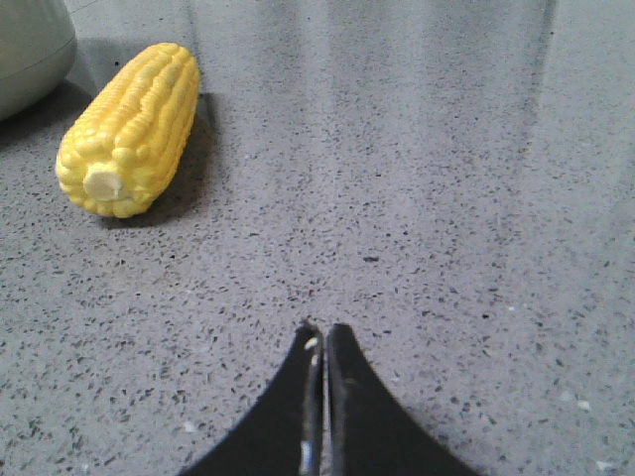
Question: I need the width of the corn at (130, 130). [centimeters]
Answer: 5.0 centimeters

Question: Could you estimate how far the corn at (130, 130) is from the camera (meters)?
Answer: 0.210 meters

